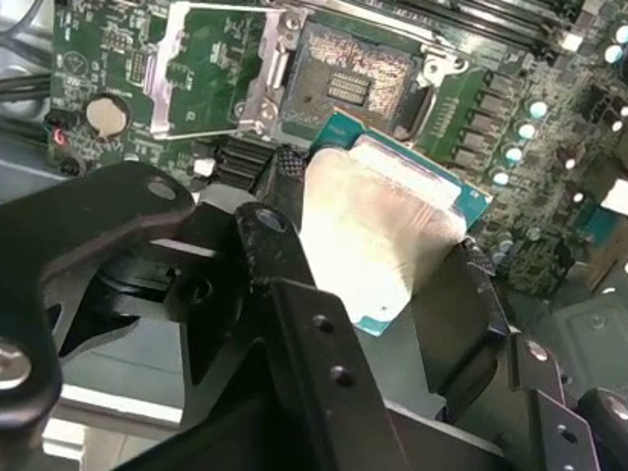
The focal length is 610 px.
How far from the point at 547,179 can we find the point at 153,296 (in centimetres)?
27.3

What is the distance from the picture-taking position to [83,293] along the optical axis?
9.1 centimetres

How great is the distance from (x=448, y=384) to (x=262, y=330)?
0.06 metres

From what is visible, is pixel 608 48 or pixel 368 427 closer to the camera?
pixel 368 427

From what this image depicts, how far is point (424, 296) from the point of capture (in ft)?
0.50

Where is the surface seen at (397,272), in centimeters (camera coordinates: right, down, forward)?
(2.1, 0.9, 15.4)

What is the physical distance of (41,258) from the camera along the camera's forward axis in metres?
0.08

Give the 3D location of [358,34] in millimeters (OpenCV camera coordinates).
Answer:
(21, -94, 286)

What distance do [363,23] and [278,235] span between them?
0.20m

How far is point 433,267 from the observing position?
0.15 metres

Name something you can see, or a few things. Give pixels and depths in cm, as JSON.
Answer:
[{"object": "cpu", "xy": [387, 240], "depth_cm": 14.9}]

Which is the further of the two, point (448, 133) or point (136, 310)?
point (448, 133)

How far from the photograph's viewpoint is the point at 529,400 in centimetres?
9.6

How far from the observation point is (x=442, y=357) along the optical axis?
0.13 meters

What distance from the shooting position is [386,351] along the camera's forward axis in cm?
30.0

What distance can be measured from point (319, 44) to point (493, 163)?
11.1 centimetres

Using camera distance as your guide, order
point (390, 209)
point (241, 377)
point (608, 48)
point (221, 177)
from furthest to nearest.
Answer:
point (221, 177)
point (608, 48)
point (390, 209)
point (241, 377)

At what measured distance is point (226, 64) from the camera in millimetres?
300
